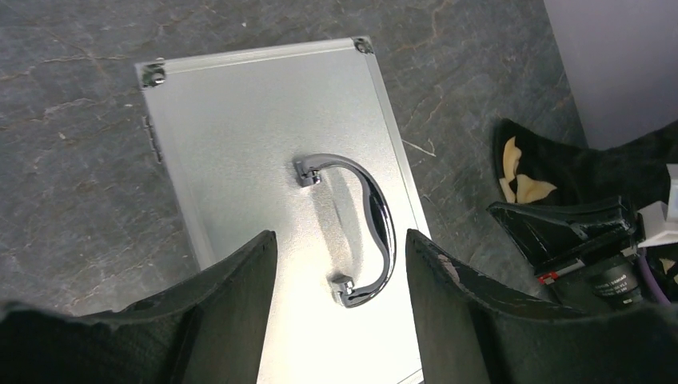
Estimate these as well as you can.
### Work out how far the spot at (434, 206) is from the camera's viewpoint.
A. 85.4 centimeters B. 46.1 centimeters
B. 46.1 centimeters

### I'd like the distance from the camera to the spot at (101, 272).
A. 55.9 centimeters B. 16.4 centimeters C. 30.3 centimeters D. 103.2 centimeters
C. 30.3 centimeters

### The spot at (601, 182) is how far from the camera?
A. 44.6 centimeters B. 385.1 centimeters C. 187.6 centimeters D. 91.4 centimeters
A. 44.6 centimeters

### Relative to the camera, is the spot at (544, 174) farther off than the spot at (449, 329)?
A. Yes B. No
A. Yes

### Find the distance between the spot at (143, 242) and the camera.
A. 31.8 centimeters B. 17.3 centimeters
A. 31.8 centimeters

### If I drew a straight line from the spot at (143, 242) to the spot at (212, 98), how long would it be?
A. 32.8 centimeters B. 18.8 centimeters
B. 18.8 centimeters

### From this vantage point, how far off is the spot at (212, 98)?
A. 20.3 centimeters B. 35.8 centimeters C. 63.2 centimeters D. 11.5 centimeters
A. 20.3 centimeters

